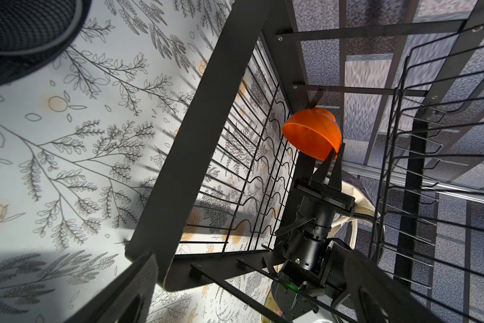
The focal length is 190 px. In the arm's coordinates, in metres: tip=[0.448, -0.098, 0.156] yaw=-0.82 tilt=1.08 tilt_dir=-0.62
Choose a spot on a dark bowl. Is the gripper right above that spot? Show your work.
Dark bowl: pixel (21, 16)
Going straight down, the gripper lands at: (106, 193)
Error right in the picture ≈ -0.034 m
Error up in the picture ≈ 0.101 m
Picture right, in the arm's axes = (cos(yaw), sin(yaw)) = (cos(-0.82), sin(-0.82)) = (0.682, -0.731)
Picture up, in the arm's axes = (-sin(yaw), cos(yaw)) = (0.731, 0.682)
Move = error right × picture right + error up × picture up = -0.034 × (0.682, -0.731) + 0.101 × (0.731, 0.682) = (0.051, 0.094) m
New position = tip + move = (0.448, -0.098) + (0.051, 0.094) = (0.499, -0.004) m
Length of the move = √(0.051² + 0.094²) = 0.107 m
Lined up (within 0.02 m)? 0.107 ≥ 0.02, so no
